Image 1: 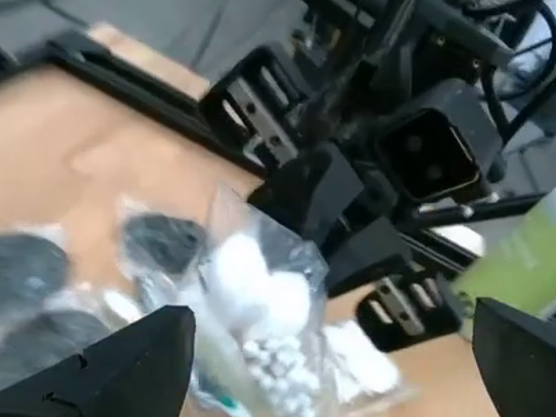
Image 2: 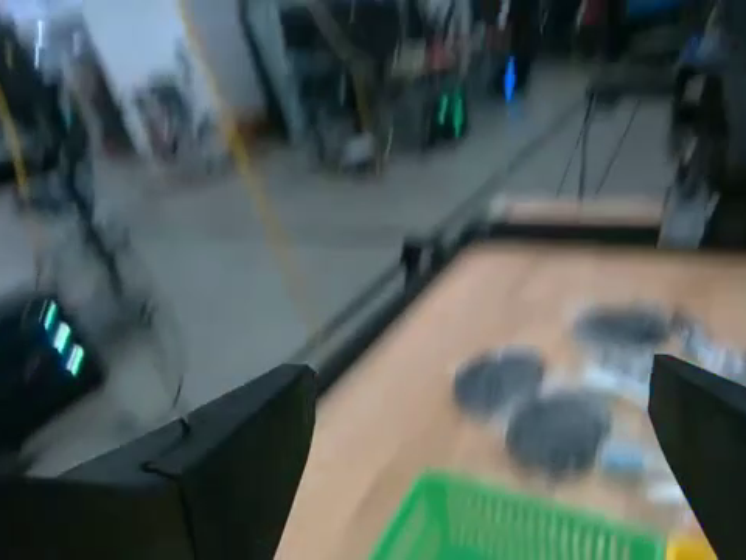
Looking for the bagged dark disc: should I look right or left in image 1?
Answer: Left.
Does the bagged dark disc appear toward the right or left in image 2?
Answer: Right.
